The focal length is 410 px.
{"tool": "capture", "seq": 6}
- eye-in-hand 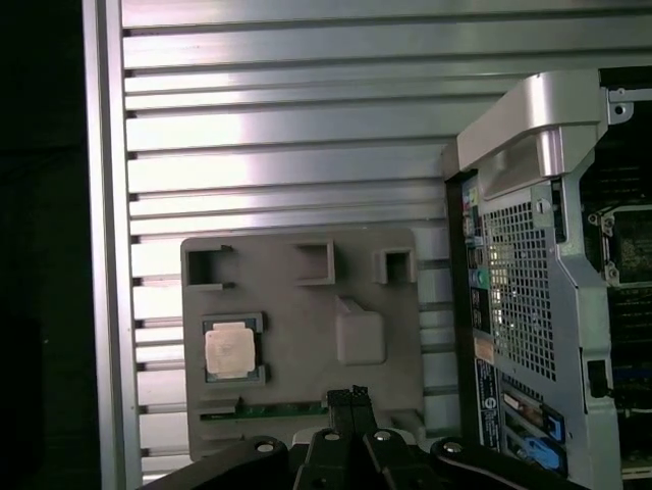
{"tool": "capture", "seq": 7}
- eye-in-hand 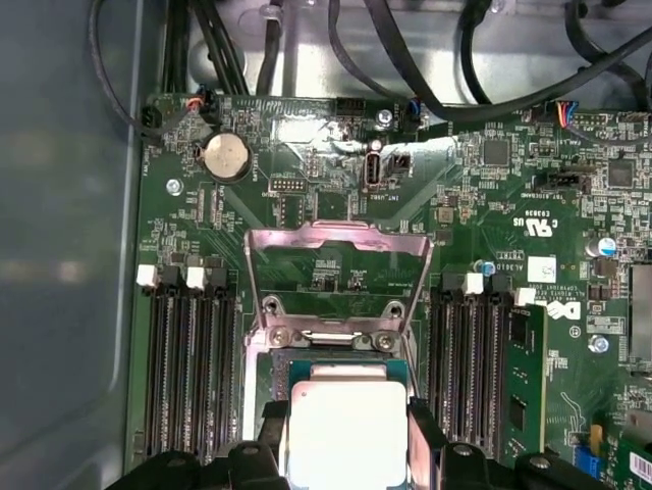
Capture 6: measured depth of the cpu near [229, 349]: 36 cm
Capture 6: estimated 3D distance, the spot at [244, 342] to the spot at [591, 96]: 31 cm
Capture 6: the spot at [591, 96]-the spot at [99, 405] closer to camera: The spot at [591, 96]
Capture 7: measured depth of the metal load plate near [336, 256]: 18 cm
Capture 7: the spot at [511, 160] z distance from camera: 18 cm
